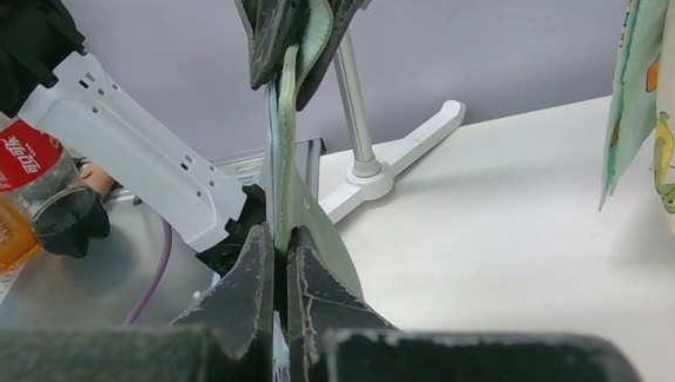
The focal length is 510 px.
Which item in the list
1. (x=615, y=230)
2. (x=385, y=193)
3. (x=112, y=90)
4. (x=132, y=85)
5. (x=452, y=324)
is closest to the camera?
(x=112, y=90)

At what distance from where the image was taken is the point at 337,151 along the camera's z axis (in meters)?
0.800

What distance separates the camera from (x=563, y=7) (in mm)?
655

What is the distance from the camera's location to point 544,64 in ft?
2.308

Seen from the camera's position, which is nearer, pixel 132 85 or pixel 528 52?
pixel 528 52

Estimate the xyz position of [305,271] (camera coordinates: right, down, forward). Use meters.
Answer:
(-0.007, 0.016, 0.104)

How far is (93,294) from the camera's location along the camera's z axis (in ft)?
2.146

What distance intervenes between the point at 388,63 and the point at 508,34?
0.515ft

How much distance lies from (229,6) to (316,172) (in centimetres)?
25.5

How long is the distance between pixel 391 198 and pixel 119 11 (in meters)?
0.446

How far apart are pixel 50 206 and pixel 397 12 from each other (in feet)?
1.827

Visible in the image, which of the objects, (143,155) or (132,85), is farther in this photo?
(132,85)

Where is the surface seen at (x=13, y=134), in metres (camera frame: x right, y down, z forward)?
(-0.393, -0.068, 0.579)

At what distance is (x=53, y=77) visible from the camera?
0.359 m

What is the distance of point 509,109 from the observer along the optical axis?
29.49 inches

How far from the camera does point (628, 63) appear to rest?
38.1 cm

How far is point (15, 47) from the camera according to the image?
34.1cm

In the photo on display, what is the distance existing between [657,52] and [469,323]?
0.273 metres

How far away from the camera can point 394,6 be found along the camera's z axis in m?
0.659

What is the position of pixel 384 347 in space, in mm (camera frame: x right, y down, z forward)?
(3, 10, 34)

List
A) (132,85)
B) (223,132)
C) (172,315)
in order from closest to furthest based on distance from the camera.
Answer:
(172,315) < (132,85) < (223,132)

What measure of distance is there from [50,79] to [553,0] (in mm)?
582

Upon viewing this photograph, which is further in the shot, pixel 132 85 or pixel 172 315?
pixel 132 85
